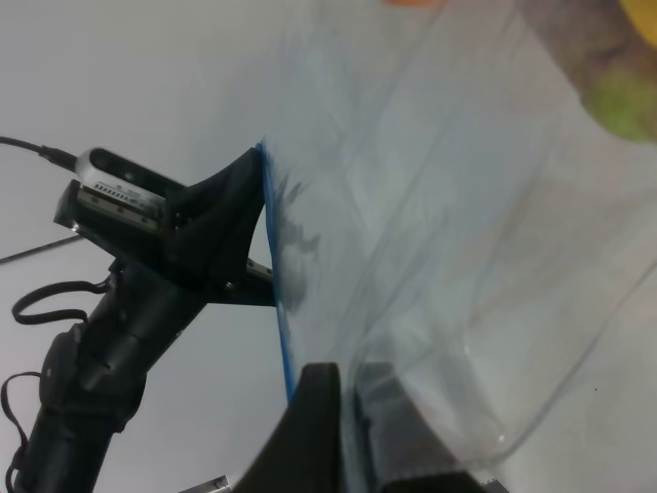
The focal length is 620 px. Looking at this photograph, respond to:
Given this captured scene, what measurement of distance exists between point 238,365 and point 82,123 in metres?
0.266

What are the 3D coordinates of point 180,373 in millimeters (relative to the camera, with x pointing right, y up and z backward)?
(-145, -121, -606)

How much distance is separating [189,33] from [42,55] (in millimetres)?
110

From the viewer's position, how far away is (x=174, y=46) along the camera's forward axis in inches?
19.29

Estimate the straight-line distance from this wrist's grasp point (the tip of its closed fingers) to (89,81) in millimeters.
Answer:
441

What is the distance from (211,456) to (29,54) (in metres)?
0.420

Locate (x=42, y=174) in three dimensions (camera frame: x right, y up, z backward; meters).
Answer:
(-0.243, 0.062, -0.533)

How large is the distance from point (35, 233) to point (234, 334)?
0.197m

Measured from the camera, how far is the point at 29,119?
49.1cm

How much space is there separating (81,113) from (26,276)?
165mm

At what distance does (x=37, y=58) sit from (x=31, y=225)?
14.9cm

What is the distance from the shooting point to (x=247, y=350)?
613mm

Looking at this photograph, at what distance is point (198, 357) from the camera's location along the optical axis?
60.3 cm

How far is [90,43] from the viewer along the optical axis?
47.5 cm

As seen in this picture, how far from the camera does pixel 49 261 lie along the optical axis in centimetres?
56.1

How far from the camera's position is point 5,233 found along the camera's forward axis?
545 mm

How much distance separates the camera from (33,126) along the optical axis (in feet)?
1.623

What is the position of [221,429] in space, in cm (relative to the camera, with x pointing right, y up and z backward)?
(-11.3, -18.8, -64.7)

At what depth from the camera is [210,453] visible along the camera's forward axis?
658 mm
